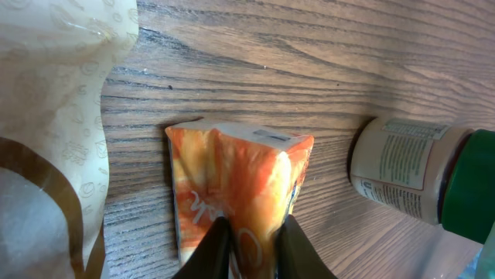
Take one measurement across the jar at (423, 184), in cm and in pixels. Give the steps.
Actual span ≈ 6.3 cm
Endpoints: (418, 219), (432, 123)
Span in the image = √((432 - 418)² + (219 - 123)²) = 97 px
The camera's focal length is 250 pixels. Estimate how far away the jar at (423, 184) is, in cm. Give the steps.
Distance = focal length × actual span / span in the image = 250 × 6.3 / 97 = 16.2 cm
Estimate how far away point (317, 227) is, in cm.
18.8
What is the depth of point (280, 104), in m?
0.138
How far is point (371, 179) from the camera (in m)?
0.175
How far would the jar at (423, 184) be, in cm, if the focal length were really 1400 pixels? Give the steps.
Distance = focal length × actual span / span in the image = 1400 × 6.3 / 97 = 90.9 cm
